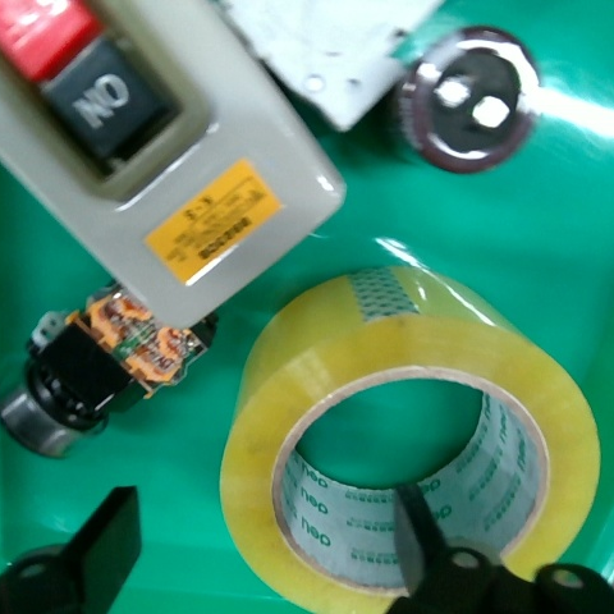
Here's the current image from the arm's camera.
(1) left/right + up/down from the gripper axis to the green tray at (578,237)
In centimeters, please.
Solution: Right: 10.5 cm / up: 8.7 cm
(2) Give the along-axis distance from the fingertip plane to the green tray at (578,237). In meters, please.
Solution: 0.010 m
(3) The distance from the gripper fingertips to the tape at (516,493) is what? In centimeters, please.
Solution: 8.0 cm
